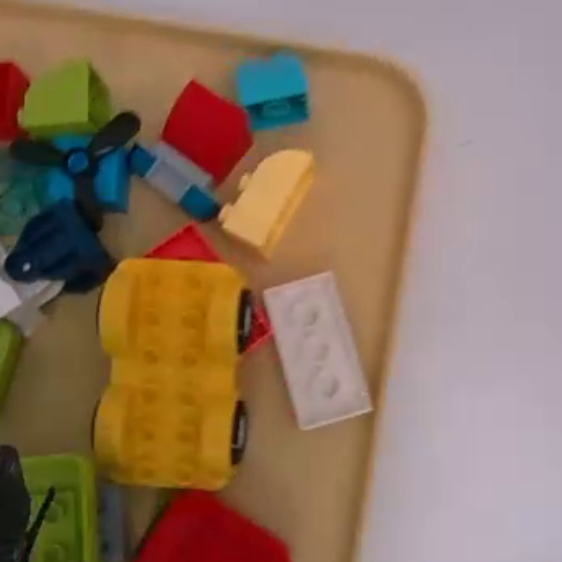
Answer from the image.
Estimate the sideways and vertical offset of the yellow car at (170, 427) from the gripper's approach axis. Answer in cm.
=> Aligning the claw with the yellow car at (170, 427) in the gripper's frame takes 6.4 cm to the left and 10.8 cm down.
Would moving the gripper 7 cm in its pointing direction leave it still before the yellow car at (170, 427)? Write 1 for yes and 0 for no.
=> 1
